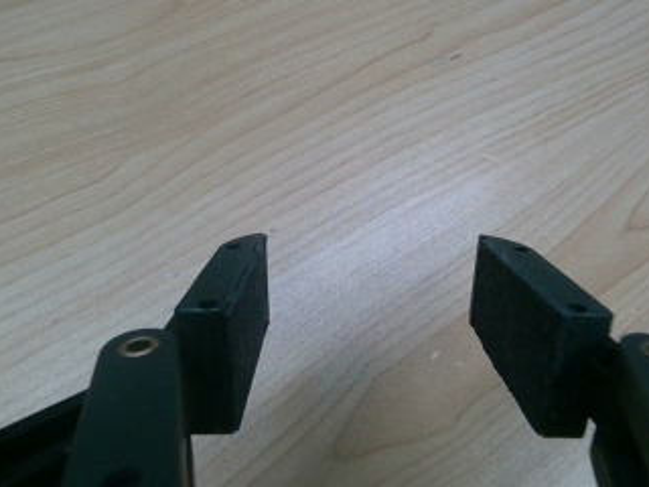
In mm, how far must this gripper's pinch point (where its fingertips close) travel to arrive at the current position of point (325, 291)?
32

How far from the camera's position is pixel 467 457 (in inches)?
4.62

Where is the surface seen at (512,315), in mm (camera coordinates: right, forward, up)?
(36, 84, -14)

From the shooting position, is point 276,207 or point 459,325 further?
point 276,207

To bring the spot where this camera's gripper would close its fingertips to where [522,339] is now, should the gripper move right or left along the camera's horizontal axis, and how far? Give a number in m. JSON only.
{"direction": "right", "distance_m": 0.026}

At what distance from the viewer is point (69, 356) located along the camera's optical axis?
13.1cm

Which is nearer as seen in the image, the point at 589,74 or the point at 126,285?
the point at 126,285

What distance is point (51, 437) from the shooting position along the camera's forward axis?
64 millimetres

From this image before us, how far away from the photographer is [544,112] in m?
0.188

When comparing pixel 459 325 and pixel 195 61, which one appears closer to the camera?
pixel 459 325

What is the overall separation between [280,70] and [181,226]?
0.091 m

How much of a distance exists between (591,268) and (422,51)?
12.6 cm

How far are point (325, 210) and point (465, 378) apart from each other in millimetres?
73

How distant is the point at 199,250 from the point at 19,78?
13.0cm

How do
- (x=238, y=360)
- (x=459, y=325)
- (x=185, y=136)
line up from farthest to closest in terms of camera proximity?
(x=185, y=136), (x=459, y=325), (x=238, y=360)

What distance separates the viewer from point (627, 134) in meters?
0.181

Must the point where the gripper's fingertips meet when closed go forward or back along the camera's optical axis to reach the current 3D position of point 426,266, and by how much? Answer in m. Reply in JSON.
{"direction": "forward", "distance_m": 0.035}

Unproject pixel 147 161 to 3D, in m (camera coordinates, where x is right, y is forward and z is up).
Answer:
(-0.069, 0.172, 0.032)

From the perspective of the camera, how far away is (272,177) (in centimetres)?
16.8

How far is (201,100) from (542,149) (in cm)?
14.4

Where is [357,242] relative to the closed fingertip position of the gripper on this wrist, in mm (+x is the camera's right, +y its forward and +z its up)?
(1, 39, 8)

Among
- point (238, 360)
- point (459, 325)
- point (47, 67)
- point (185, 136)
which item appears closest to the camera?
point (238, 360)

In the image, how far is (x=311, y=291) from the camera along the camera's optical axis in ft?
0.469

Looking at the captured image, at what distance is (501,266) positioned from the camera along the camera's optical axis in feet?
0.286

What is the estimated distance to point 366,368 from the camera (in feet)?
0.426

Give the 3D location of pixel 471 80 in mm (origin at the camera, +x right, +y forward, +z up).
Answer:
(67, 199, 74)

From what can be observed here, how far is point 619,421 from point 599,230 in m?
0.112
